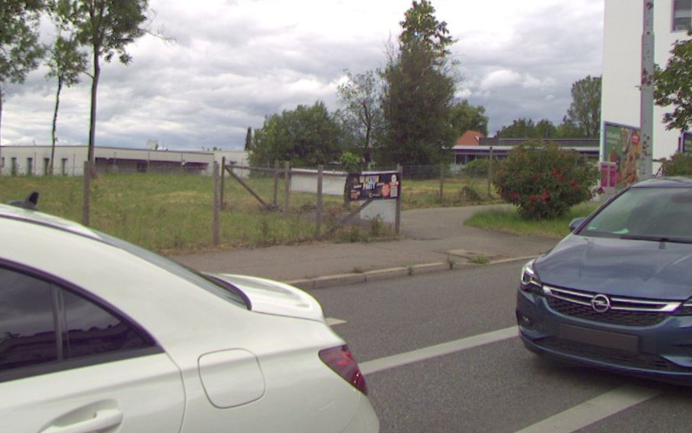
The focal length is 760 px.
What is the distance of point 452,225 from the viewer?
1786 cm

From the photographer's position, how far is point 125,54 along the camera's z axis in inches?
1239

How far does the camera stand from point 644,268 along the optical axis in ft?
18.1

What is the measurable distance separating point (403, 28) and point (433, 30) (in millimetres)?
2765

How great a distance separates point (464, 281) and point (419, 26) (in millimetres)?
57489

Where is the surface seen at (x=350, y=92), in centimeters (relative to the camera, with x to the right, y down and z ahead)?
(37, -976, 6253)

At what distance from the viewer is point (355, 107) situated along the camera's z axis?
2441 inches

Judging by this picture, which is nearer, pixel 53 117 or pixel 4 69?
pixel 4 69

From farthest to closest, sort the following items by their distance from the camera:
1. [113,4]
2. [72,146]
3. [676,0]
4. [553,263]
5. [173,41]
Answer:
[676,0], [72,146], [173,41], [113,4], [553,263]

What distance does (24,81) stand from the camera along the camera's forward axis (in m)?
37.3

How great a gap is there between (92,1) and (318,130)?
2800 centimetres

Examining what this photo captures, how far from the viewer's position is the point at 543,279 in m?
6.03

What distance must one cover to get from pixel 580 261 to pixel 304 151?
169ft

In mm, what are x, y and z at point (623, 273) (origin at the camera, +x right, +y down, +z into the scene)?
(1881, 366, 5583)

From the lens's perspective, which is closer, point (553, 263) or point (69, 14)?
point (553, 263)

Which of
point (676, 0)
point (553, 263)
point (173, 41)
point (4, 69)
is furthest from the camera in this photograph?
point (676, 0)

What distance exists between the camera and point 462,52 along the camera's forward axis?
6629 centimetres

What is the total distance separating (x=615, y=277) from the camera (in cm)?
551

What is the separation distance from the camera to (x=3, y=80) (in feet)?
122

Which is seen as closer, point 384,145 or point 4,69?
point 4,69

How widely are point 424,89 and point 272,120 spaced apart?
12288mm

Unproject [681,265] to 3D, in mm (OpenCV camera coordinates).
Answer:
(2242, 309, 5543)

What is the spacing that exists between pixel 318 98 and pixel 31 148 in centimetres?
2550
